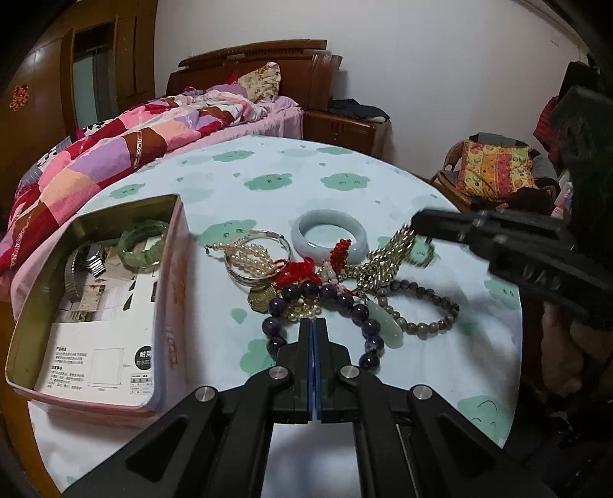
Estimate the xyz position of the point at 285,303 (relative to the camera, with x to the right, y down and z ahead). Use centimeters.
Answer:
(-1.7, 2.8, 16.6)

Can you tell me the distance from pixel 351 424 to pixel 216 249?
185 millimetres

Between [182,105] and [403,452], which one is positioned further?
[182,105]

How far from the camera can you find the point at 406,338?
0.157 meters

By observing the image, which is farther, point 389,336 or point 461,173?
point 461,173

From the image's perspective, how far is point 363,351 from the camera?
0.500 feet

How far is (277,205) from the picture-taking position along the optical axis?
0.891ft

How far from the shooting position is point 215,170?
0.326 metres

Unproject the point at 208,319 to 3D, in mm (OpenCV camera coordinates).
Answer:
(-74, 41, 161)

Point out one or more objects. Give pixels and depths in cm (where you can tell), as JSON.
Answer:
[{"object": "gold-silver metal chain", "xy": [387, 256]}, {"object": "pale jade bangle", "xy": [330, 233]}, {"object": "metal watch", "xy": [89, 262]}, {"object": "grey bead bracelet", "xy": [425, 307]}, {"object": "patchwork quilt", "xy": [115, 153]}, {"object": "cushion", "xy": [494, 172], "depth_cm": 75.6}]

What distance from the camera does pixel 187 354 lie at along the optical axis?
138 millimetres

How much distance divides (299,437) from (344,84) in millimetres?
2056

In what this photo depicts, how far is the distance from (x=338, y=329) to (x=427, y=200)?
24.3cm

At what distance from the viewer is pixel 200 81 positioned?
163.5 centimetres

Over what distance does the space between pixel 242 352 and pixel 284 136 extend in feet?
4.921

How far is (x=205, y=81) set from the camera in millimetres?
1615

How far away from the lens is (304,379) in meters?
0.078

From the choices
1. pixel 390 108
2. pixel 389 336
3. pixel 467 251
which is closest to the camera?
pixel 389 336
